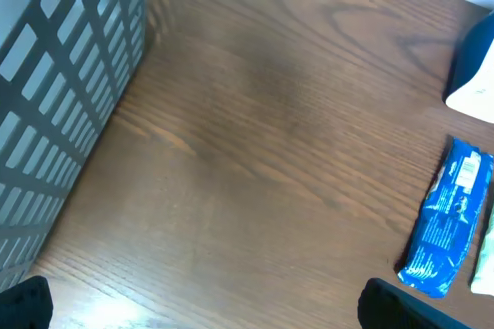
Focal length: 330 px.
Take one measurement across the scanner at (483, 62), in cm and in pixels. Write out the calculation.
True span ≈ 12.6 cm
Endpoints: (483, 19), (483, 120)
Apparent span = 120 - 19 = 101 px
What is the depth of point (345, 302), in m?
0.373
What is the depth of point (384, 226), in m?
0.392
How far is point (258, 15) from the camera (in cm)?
41.7
